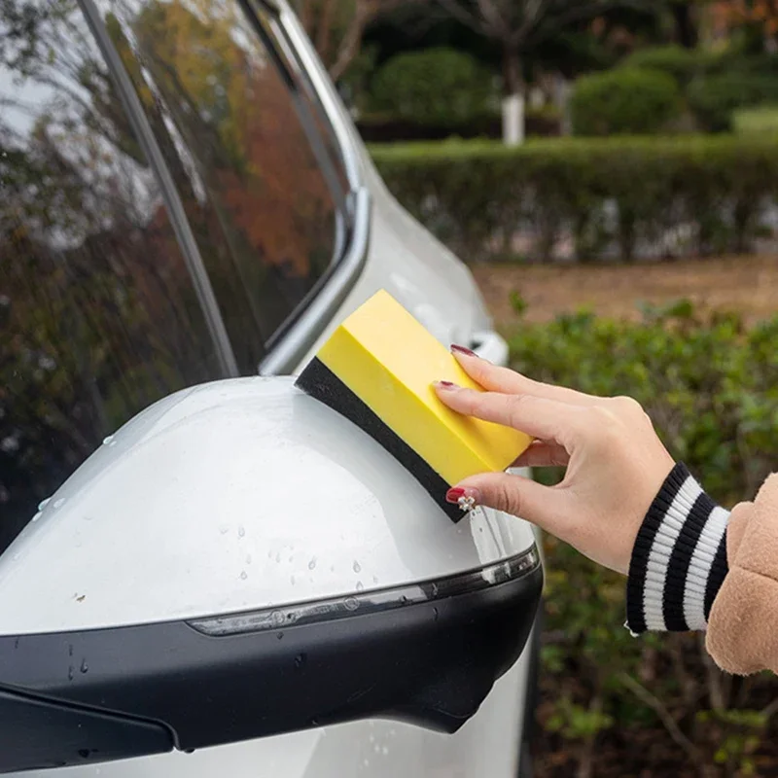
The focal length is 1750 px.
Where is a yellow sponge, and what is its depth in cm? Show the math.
Position in the image: (406, 397)
Edges: (337, 329), (495, 471)
Size in pixels = √((495 - 337)² + (471 - 329)²) = 212 px
Real size ≈ 10.7 cm
Depth = focal length · real size / size in pixels = 1750 · 10.7 / 212 = 88.3 cm
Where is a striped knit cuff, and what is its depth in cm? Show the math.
Position in the image: (677, 558)
Edges: (661, 628), (694, 480)
Size in pixels = √((694 - 661)² + (628 - 480)²) = 152 px
Real size ≈ 7.9 cm
Depth = focal length · real size / size in pixels = 1750 · 7.9 / 152 = 91.0 cm
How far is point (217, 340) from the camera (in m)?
1.152
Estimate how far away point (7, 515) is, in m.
0.978
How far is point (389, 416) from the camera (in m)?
0.875
